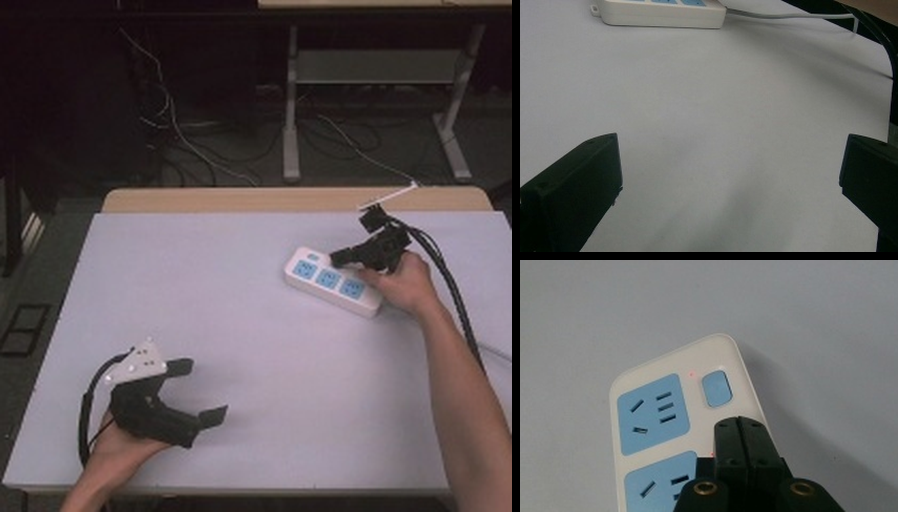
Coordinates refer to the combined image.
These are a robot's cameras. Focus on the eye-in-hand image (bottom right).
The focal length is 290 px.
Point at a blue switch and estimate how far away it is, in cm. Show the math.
Pixel: (716, 387)
Edge pixels: (703, 392), (729, 385)
Size in the image = √((729 − 703)² + (392 − 385)²) = 27 px
Actual size ≈ 1.2 cm
Depth = focal length × actual size / size in the image = 290 × 1.2 / 27 = 12.9 cm
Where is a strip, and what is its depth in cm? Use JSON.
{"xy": [652, 440], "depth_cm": 12.9}
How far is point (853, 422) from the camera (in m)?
0.133
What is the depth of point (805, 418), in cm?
14.1
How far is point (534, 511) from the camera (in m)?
0.171
